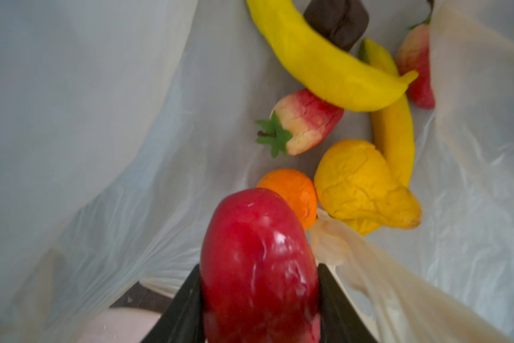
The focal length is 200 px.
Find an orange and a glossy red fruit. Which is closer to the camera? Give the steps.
Orange: at (293, 192), depth ≈ 17.2 cm
Glossy red fruit: at (250, 232), depth ≈ 7.3 cm
Depths: 7.3 < 17.2
Closer: glossy red fruit
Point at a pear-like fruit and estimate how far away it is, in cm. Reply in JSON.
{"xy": [357, 189], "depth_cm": 15.3}
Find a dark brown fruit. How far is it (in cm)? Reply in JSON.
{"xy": [336, 15], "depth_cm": 15.6}
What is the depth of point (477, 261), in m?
0.221
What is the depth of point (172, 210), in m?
0.205
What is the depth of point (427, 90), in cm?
18.1
